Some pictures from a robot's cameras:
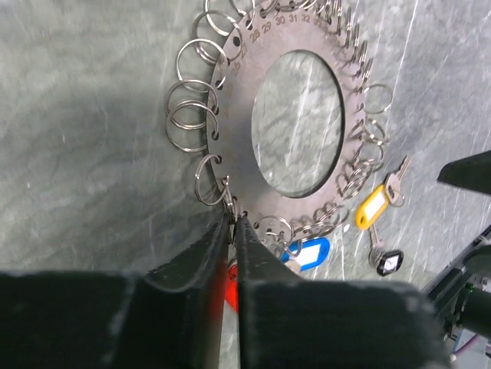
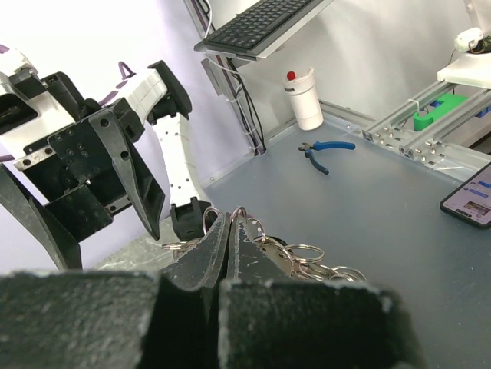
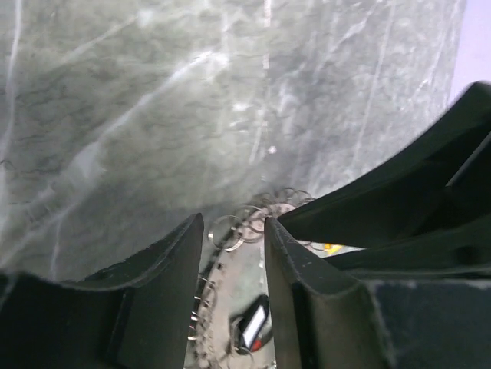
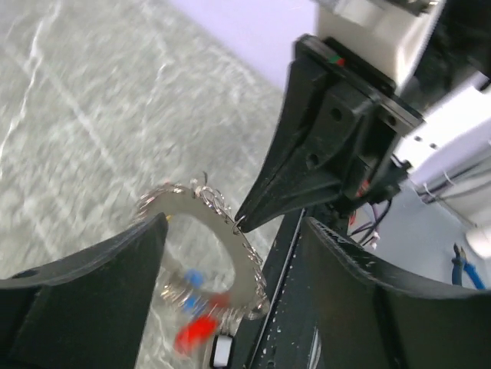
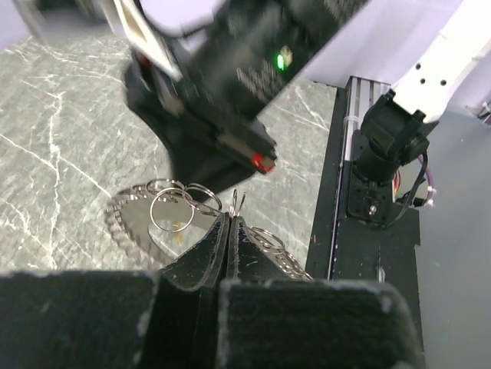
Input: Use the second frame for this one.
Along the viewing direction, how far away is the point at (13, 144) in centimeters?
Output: 25.6 cm.
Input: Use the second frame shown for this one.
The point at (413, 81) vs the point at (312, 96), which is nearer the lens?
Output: The point at (312, 96).
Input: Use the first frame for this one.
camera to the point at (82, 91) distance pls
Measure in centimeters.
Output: 11.1 cm.
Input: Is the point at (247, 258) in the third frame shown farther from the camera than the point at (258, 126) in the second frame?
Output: No.
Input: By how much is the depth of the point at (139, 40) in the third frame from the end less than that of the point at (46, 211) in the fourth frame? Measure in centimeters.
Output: 18.6 cm.
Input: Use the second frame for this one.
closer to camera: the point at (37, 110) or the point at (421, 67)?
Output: The point at (37, 110).
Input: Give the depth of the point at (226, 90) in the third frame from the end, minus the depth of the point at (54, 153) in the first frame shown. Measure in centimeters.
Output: 5.8 cm.
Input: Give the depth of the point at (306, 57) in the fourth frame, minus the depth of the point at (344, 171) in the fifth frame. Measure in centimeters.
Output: -35.0 cm.
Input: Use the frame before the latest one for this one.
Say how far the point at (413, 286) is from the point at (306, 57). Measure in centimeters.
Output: 13.0 cm.
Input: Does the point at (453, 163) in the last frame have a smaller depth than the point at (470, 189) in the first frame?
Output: No.
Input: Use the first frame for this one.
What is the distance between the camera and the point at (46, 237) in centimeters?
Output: 11.2 cm.
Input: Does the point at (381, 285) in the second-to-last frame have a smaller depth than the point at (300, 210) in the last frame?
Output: Yes.
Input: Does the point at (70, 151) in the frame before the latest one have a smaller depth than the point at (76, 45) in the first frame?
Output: No.
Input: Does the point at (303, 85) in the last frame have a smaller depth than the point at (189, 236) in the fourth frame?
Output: No.
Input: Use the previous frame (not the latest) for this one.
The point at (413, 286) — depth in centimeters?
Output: 6.7 cm.
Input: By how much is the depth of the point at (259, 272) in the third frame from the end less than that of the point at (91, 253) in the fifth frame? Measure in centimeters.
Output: 16.4 cm.
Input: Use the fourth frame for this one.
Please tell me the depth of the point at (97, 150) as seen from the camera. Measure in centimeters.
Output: 38.1 cm.
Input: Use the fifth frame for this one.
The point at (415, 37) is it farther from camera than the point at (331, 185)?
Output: Yes.
